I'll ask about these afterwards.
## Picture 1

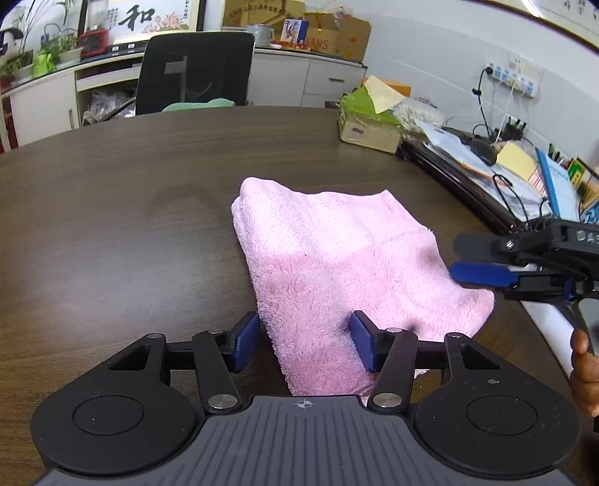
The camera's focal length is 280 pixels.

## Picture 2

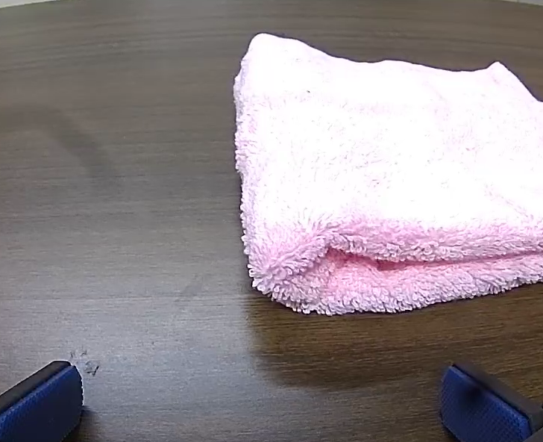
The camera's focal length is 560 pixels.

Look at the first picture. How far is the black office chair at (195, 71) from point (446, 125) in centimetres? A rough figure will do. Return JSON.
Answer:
{"answer_cm": 110}
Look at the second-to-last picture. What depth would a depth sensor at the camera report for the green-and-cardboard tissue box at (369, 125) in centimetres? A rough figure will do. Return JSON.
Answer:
{"answer_cm": 39}
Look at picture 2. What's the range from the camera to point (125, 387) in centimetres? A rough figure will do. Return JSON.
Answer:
{"answer_cm": 15}
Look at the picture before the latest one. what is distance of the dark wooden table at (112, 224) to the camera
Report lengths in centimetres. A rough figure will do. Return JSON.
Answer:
{"answer_cm": 20}
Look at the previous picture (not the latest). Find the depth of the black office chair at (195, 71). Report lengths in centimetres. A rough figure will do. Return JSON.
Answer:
{"answer_cm": 79}
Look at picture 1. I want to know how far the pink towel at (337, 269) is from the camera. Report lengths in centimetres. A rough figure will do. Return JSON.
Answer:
{"answer_cm": 19}
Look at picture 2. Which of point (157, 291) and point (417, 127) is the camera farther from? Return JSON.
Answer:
{"answer": "point (417, 127)"}
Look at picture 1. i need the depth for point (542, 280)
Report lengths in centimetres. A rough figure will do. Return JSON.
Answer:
{"answer_cm": 11}
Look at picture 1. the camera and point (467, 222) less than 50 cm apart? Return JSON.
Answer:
{"answer": true}
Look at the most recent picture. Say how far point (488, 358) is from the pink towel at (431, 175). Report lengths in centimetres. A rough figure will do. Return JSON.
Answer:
{"answer_cm": 7}
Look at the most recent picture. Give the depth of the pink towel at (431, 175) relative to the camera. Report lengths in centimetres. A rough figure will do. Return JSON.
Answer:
{"answer_cm": 19}
